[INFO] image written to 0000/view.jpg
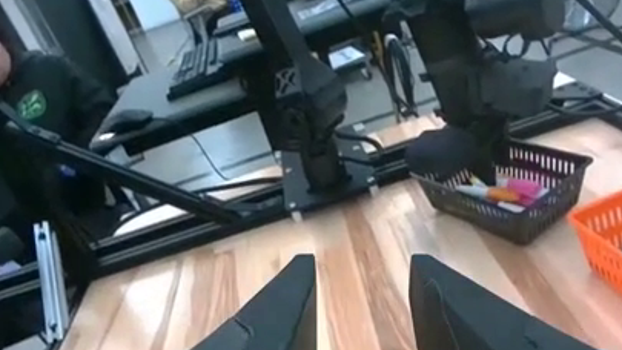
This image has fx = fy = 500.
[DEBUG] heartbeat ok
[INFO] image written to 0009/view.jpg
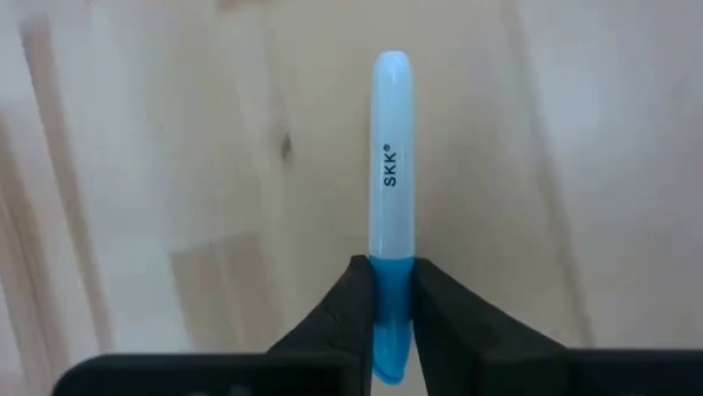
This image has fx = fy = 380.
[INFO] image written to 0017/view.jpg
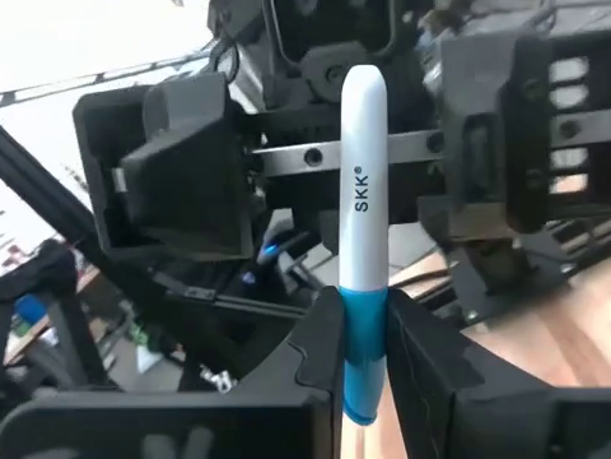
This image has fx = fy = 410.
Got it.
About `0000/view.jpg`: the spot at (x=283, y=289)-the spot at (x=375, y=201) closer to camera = The spot at (x=283, y=289).
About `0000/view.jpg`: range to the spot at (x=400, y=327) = 44 centimeters.
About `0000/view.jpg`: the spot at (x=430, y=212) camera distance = 58 centimeters.
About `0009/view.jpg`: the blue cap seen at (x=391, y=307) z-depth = 10 centimeters.
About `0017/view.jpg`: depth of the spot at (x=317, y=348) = 7 centimeters.
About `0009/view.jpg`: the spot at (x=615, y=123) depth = 10 centimeters.
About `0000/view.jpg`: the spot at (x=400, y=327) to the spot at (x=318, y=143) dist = 27 centimeters.
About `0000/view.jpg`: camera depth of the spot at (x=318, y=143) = 63 centimeters.
